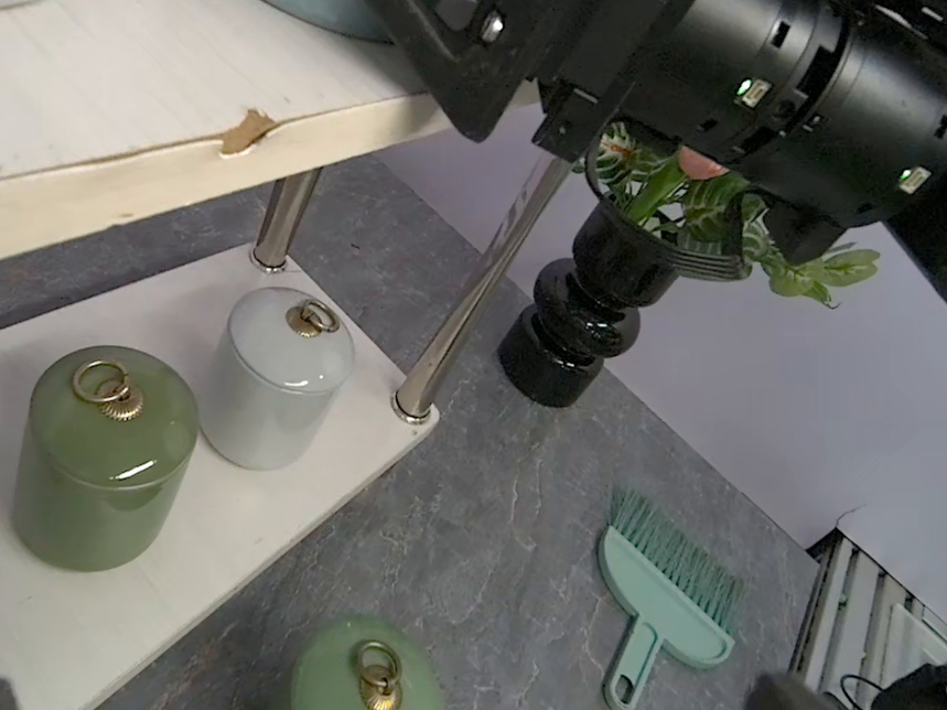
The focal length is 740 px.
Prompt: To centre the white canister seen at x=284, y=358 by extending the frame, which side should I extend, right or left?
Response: Left

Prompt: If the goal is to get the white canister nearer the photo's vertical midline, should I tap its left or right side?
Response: Left

